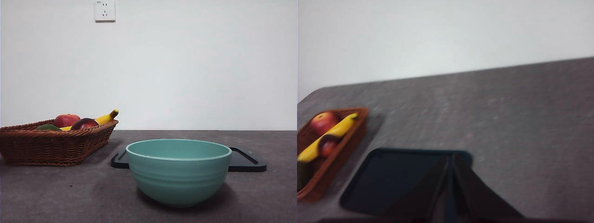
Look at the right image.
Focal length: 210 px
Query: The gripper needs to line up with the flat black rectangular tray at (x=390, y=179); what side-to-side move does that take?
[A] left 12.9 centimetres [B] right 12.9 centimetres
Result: [A]
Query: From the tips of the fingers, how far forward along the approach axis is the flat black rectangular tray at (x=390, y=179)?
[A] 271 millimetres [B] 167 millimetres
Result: [A]
